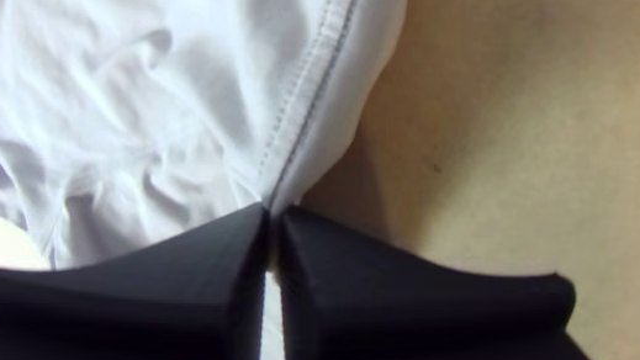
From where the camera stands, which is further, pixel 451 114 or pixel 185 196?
pixel 185 196

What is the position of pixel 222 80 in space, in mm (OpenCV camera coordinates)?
(-36, -37, 152)

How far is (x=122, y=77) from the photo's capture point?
170mm

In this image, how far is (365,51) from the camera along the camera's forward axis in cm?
11.9

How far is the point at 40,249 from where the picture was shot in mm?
216

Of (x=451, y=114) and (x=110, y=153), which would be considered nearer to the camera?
(x=451, y=114)

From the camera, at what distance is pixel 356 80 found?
0.122 meters

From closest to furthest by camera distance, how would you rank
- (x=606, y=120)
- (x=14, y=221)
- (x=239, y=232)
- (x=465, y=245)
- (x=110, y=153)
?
(x=239, y=232) → (x=606, y=120) → (x=465, y=245) → (x=110, y=153) → (x=14, y=221)

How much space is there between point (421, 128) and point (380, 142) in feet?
0.054

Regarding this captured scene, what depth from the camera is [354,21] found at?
0.117 m

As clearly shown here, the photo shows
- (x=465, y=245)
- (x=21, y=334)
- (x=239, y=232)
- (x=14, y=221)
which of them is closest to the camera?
(x=21, y=334)

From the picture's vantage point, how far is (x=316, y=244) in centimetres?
7.3

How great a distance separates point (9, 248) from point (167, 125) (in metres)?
0.223

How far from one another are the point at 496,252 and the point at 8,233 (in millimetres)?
328

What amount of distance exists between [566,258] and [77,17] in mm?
246

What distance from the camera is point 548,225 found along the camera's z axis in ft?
0.494

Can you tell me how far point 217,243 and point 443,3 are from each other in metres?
0.117

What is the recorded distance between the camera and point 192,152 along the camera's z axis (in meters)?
0.170

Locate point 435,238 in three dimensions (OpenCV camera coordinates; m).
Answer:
(0.046, 0.024, 0.166)

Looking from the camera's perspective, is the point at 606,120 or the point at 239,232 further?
the point at 606,120

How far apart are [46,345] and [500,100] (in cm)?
15.0

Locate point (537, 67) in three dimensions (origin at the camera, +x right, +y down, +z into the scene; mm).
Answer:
(80, -37, 136)

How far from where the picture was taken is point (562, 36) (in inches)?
5.09
